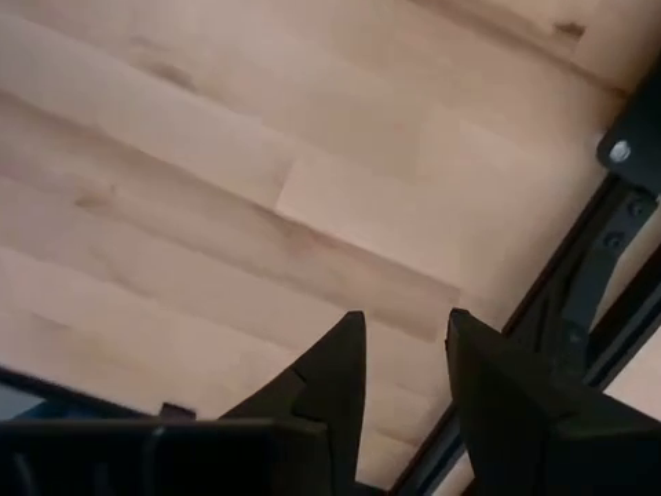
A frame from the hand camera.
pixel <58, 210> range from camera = 27.7 centimeters
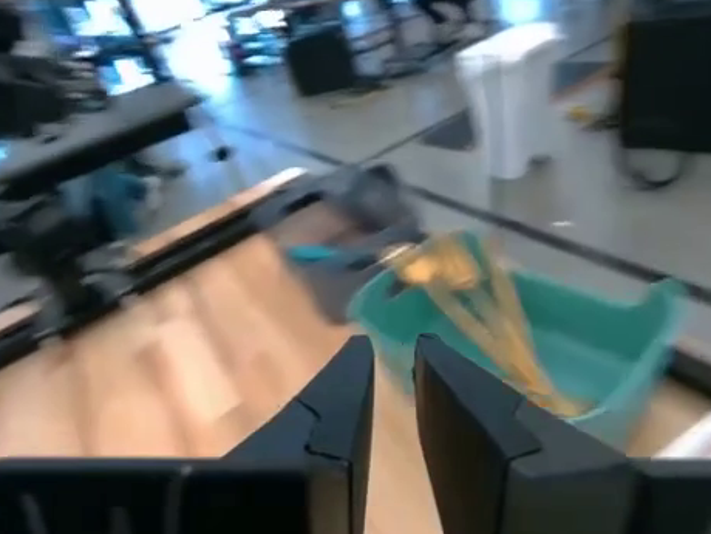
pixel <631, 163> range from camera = 212.4 centimeters
